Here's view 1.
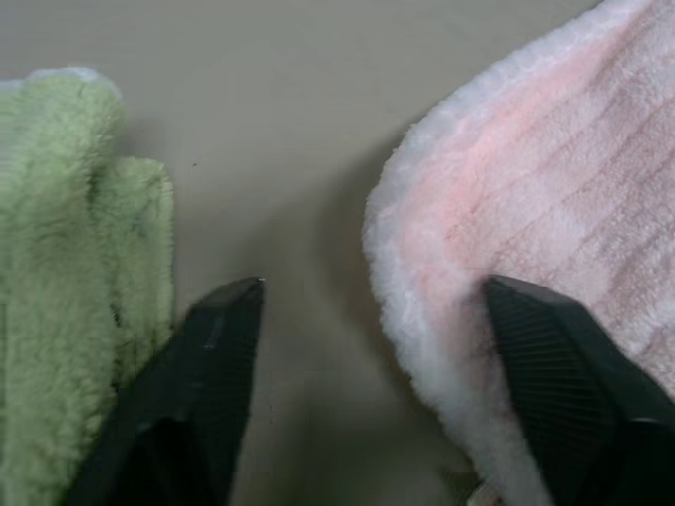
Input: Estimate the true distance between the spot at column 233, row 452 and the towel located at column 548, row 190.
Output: 101 millimetres.
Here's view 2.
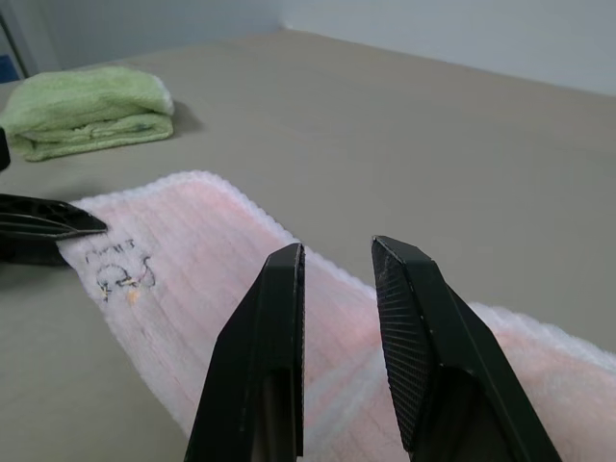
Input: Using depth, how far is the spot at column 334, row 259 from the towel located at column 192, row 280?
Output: 92 millimetres.
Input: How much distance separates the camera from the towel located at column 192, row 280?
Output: 231 millimetres.
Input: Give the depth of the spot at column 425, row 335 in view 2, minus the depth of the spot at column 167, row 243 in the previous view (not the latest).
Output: -55 millimetres.
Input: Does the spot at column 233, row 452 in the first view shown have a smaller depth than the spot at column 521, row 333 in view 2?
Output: Yes.
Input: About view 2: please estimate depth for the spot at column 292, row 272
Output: 77 millimetres.
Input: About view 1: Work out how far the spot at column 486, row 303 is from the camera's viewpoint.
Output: 97 millimetres.
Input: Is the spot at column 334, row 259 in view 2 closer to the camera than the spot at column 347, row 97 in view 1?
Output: No.
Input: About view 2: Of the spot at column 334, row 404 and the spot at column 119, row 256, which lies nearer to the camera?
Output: The spot at column 334, row 404.
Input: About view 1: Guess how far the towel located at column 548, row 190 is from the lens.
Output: 112 millimetres.
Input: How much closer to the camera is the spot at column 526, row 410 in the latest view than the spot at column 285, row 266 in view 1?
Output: 59 millimetres.
